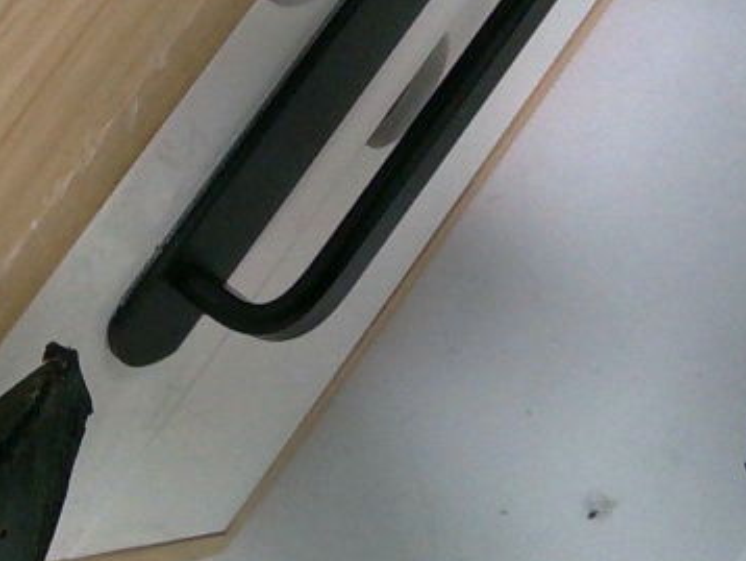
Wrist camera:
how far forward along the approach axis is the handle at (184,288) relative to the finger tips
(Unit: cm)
7.1 cm
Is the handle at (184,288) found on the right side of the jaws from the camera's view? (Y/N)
N
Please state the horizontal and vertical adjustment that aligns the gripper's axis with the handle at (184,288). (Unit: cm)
left by 4.1 cm and down by 4.1 cm
